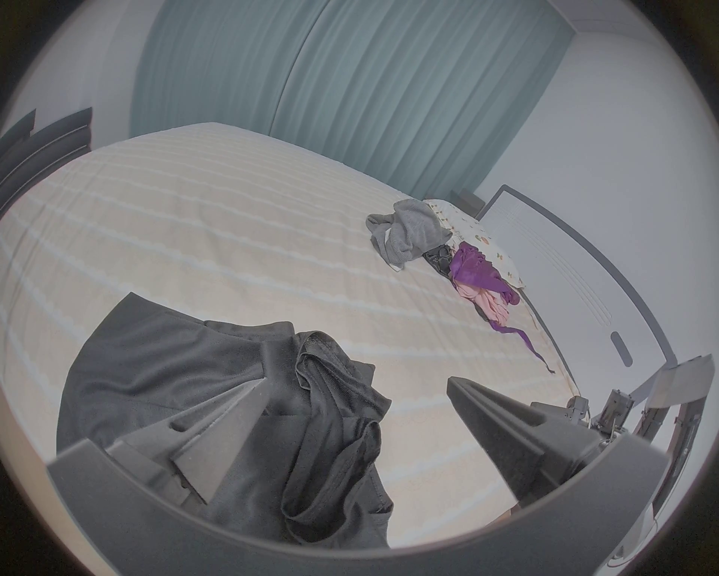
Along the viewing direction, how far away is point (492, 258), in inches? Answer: It's 30in away.
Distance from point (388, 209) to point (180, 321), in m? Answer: 0.74m or so.
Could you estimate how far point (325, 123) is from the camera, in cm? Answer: 111cm, roughly.
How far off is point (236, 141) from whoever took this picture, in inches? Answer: About 25in.
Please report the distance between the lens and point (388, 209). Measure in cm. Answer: I'd say 73cm.
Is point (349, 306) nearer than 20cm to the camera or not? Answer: No.
